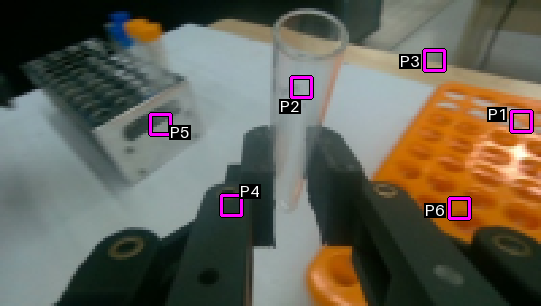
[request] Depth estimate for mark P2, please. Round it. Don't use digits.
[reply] seven centimetres
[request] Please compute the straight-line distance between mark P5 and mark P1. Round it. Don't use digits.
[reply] thirty-two centimetres
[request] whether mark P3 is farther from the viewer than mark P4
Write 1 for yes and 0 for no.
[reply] 1
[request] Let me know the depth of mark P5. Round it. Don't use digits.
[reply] twenty-eight centimetres
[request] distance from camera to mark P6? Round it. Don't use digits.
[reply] seventeen centimetres
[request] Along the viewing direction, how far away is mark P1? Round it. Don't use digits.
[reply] twenty-two centimetres
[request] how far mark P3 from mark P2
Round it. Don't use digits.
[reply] one hundred ninety-nine centimetres
